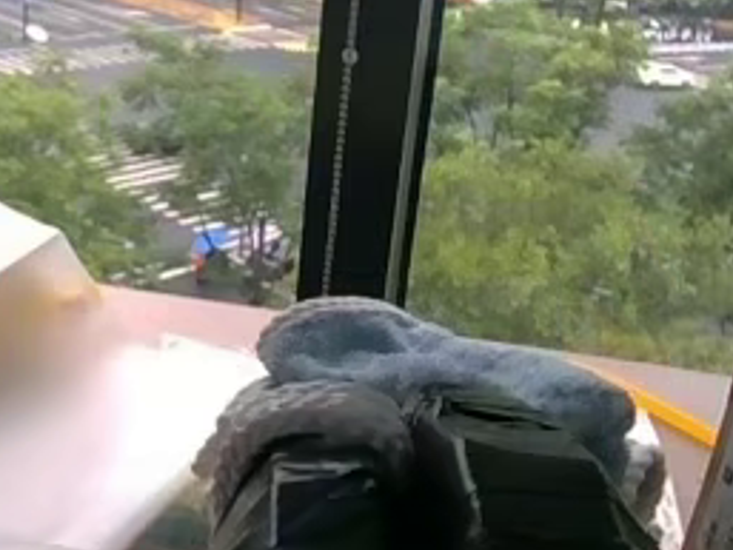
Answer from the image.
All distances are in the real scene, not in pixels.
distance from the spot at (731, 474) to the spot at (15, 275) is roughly 280 millimeters
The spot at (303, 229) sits 806 millimeters from the camera.
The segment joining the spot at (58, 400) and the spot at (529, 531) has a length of 377 millimeters.
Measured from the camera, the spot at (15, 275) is 450 millimeters away.
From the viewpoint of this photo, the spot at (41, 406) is 416 millimeters away.
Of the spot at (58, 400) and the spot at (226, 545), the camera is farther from the spot at (58, 400).
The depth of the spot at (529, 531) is 69 millimeters.
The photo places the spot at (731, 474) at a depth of 353 millimeters.
